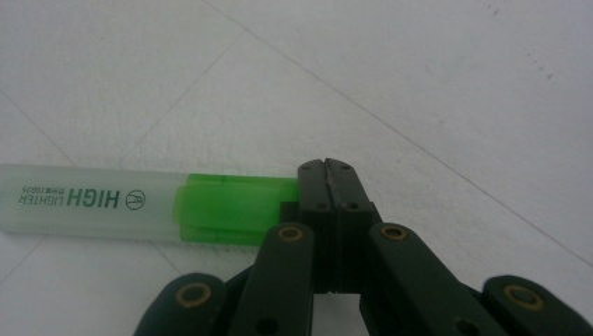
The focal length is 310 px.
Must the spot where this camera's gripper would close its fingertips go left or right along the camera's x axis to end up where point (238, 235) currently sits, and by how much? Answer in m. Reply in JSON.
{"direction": "left", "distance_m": 0.025}

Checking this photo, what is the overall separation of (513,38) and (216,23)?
0.128m

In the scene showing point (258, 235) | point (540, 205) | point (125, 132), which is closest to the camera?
point (258, 235)

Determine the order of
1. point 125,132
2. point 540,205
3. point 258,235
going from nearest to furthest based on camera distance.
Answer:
1. point 258,235
2. point 540,205
3. point 125,132

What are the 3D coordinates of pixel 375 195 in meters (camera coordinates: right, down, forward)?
(0.030, 0.010, 0.113)

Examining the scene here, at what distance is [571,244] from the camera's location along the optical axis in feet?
0.340

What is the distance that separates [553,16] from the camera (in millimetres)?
126

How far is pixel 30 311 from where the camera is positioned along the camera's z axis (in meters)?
0.112

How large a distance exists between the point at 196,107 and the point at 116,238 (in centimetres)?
6.0

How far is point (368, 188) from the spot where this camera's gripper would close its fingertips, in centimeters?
1.8

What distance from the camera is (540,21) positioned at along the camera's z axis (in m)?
0.126

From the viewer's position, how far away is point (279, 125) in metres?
0.123

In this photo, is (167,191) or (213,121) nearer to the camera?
(167,191)

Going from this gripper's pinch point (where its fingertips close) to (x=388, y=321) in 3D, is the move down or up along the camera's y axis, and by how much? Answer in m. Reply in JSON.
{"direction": "down", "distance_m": 0.025}

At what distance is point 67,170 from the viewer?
0.118 meters

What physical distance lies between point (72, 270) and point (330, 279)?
10.1 centimetres

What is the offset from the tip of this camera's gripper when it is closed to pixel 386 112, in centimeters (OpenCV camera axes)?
(2.7, -2.8, 0.9)

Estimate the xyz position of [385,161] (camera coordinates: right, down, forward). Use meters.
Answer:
(0.034, -0.002, 0.116)

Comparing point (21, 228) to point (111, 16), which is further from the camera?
point (111, 16)

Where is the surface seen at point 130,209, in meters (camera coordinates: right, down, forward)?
(-0.059, 0.015, 0.109)

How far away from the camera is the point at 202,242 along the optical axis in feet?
0.360

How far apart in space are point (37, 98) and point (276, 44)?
0.110 m

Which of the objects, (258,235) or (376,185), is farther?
(376,185)

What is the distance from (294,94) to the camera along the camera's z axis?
0.414 feet

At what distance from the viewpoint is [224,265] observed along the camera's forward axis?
107mm

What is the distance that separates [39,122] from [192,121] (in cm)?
6.9

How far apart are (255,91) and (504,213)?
105mm
